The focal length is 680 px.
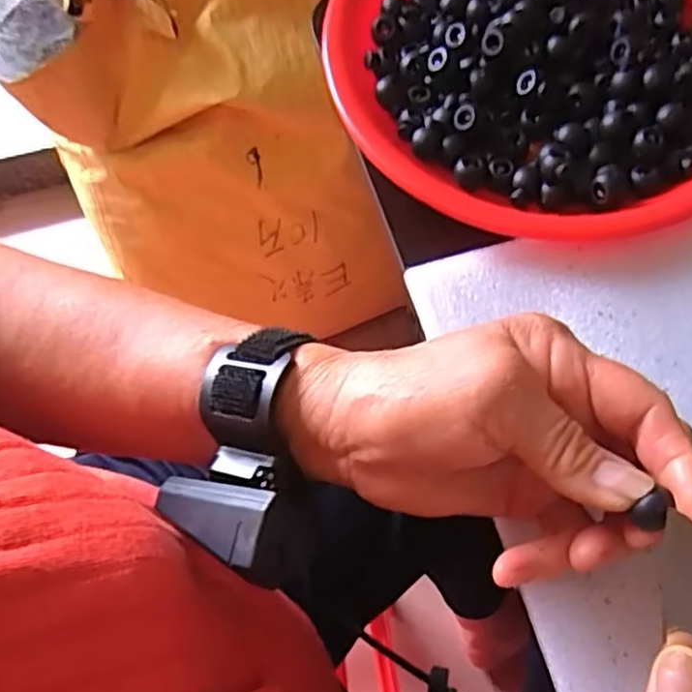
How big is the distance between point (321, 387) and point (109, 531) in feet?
0.283

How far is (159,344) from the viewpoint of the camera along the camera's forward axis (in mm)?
293

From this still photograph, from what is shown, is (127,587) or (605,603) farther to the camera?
(605,603)

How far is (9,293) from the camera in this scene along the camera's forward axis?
314 mm

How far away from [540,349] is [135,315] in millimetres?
171

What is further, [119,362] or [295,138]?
[295,138]

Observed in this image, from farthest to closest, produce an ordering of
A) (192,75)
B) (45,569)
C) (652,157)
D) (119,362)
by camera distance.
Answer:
(192,75)
(652,157)
(119,362)
(45,569)

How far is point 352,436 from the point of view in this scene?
24.5cm

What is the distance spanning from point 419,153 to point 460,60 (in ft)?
0.182

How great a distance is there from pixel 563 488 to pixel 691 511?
40mm

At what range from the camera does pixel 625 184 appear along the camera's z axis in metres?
0.335

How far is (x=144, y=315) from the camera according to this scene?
11.95 inches

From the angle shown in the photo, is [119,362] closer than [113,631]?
No

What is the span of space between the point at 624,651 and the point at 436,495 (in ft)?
0.322

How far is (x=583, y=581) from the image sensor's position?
0.255 m

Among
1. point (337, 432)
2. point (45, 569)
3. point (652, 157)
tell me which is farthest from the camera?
point (652, 157)

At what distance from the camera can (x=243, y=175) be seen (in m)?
0.863

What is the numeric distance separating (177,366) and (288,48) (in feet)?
1.899

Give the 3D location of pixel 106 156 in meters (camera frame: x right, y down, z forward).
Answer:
(-0.277, -0.216, 0.880)

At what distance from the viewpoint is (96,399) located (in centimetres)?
29.9

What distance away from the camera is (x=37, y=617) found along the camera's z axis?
0.186 m

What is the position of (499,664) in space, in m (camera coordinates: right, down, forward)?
(0.207, 0.428, 0.855)

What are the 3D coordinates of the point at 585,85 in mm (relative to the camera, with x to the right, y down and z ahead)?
(121, -127, 350)
